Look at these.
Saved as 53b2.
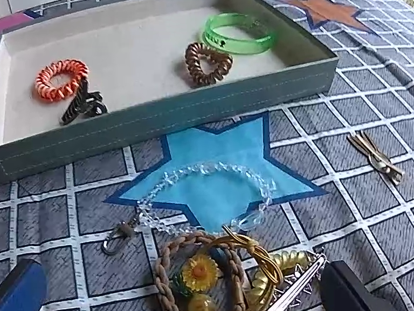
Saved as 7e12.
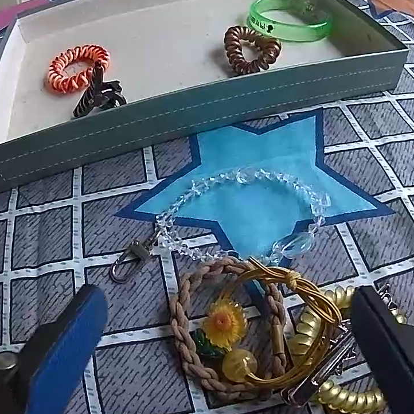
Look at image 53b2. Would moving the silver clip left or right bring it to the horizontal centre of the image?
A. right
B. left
A
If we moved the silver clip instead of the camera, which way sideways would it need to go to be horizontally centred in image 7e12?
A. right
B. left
B
